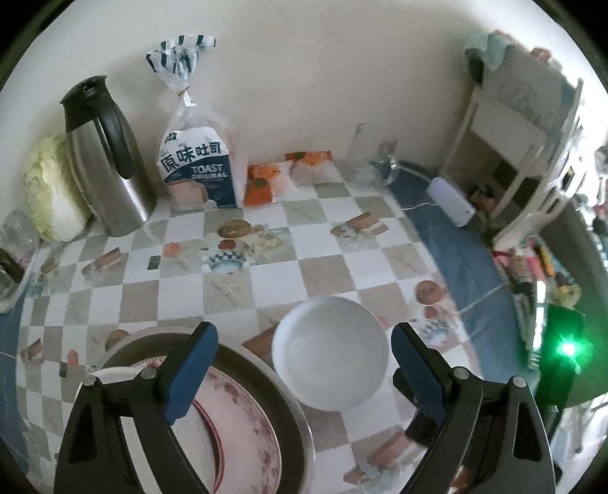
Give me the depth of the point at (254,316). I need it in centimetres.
27.4cm
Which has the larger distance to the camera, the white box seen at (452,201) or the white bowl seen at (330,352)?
The white box
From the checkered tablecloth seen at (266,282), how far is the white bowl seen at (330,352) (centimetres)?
12.5cm
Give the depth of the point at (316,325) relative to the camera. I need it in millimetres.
242mm
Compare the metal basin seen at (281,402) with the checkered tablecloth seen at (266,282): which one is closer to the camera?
The metal basin
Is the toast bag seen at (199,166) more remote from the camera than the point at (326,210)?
No
